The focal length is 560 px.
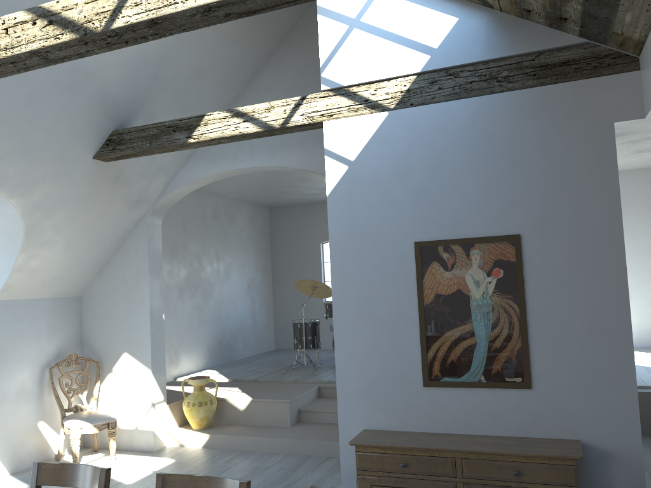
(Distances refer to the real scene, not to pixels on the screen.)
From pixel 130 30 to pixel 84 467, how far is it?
2.14 metres

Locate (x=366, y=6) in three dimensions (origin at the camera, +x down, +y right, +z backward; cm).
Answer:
(-183, 32, -436)

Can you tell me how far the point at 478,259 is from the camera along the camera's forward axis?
156 inches

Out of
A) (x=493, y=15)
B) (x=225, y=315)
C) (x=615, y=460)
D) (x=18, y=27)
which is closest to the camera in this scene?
(x=18, y=27)

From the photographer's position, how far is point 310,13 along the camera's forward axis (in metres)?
5.94

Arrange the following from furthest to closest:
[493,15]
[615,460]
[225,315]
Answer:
1. [225,315]
2. [493,15]
3. [615,460]

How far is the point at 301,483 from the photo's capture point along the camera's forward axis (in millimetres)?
5166

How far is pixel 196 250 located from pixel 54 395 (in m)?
3.49

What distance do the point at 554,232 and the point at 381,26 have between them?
6.58ft

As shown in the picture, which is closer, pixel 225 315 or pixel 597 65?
pixel 597 65

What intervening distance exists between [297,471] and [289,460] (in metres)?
0.38

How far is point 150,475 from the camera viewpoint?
5.60m

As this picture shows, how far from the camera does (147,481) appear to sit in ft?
17.8

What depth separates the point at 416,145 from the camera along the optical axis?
416 centimetres

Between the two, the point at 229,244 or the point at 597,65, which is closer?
the point at 597,65

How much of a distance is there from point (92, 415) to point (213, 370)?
3.04 meters

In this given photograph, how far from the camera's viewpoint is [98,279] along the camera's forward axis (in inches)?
268

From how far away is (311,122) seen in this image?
4.50 metres

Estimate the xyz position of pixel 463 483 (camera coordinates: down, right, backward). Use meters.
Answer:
(1.53, 0.89, -3.61)

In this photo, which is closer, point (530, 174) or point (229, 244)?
point (530, 174)

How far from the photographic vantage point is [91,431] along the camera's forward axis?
6.03m

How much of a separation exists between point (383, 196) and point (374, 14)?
4.64ft

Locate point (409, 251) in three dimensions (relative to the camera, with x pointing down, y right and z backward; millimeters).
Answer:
(54, 619, -4145)
